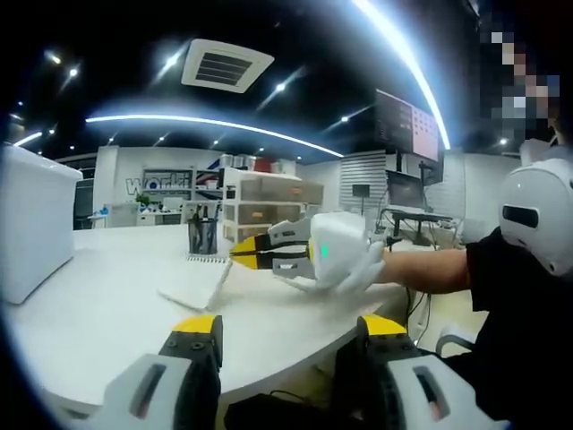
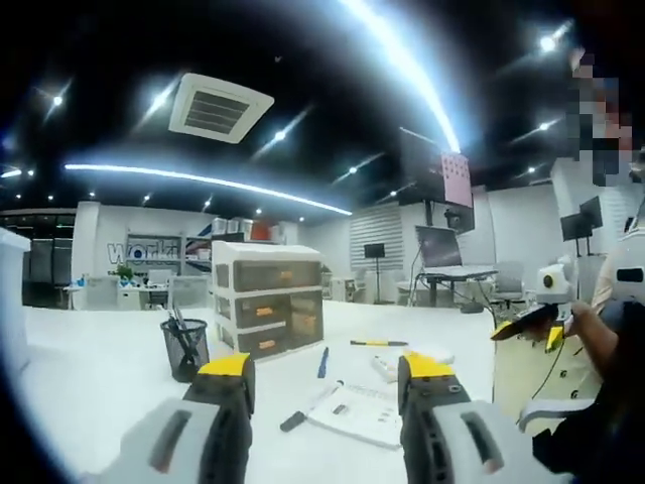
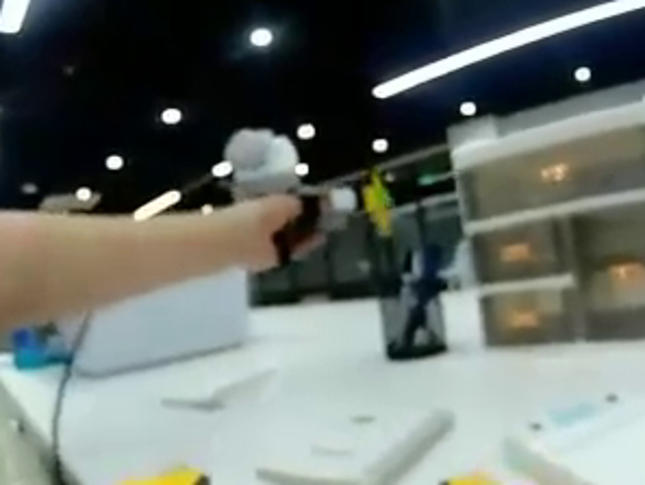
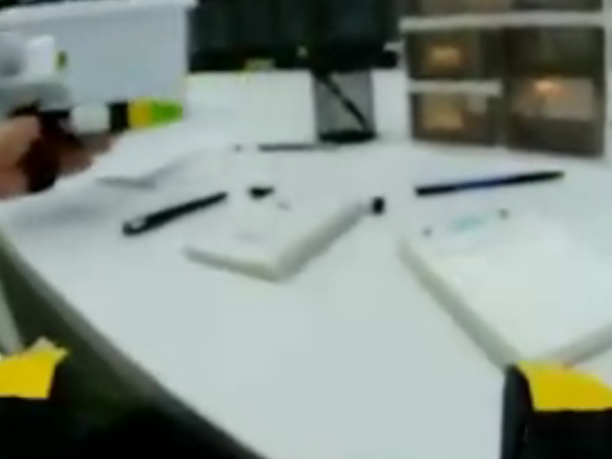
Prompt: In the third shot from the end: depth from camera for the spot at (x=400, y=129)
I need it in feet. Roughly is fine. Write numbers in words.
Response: three feet

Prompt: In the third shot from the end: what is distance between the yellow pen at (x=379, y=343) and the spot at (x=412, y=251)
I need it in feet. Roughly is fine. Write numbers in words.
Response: sixteen feet

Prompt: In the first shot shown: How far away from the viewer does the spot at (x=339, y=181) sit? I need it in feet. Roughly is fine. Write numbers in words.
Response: eighteen feet

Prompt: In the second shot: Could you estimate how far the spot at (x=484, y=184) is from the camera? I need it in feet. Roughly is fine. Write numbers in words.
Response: twelve feet

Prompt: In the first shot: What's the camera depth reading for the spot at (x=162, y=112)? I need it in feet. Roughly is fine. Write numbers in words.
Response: eight feet

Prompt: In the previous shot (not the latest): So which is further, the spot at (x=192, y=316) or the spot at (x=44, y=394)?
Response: the spot at (x=192, y=316)

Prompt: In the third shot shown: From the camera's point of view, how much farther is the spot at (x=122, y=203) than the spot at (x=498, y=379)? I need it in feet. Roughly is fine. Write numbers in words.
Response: seventeen feet

